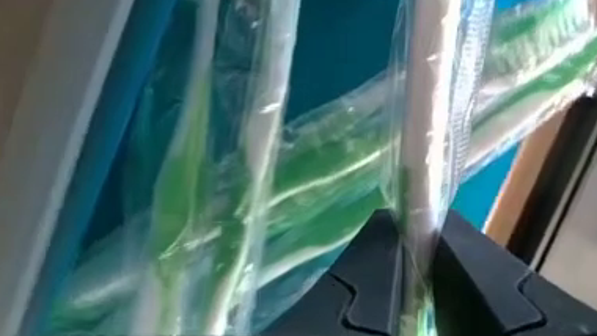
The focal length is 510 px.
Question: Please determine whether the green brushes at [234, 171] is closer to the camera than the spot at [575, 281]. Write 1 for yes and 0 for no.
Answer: 1

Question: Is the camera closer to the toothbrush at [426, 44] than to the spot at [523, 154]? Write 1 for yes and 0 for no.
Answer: 1

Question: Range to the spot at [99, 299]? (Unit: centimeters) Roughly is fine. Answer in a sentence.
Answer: The depth of the spot at [99, 299] is 15 cm.

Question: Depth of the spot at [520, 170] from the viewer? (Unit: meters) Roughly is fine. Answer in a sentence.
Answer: The spot at [520, 170] lies at roughly 0.28 m from the camera.

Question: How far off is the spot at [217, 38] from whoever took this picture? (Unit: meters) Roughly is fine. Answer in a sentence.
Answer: Along the camera's viewing axis, the spot at [217, 38] is 0.13 m out.

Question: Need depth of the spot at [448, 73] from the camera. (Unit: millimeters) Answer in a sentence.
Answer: The range from the camera to the spot at [448, 73] is 84 mm.

